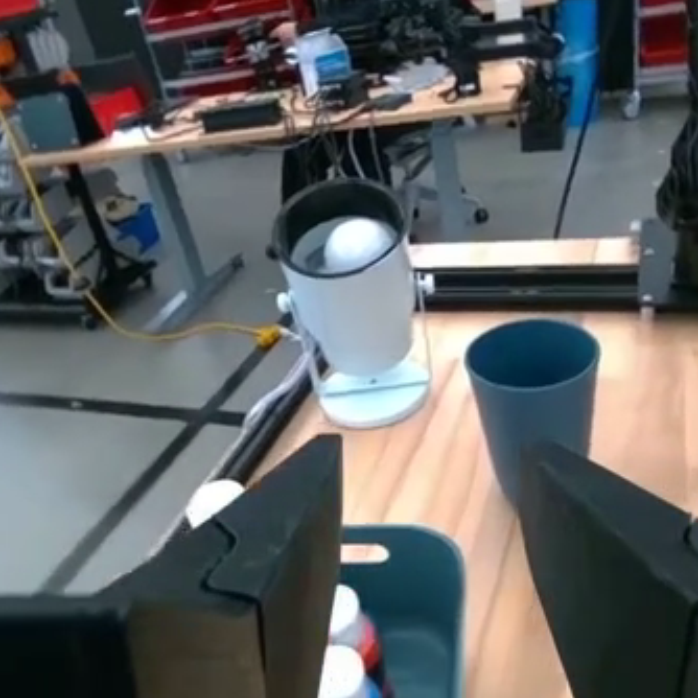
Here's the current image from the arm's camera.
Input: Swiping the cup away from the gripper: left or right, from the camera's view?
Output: Right
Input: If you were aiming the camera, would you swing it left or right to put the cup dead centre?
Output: Right
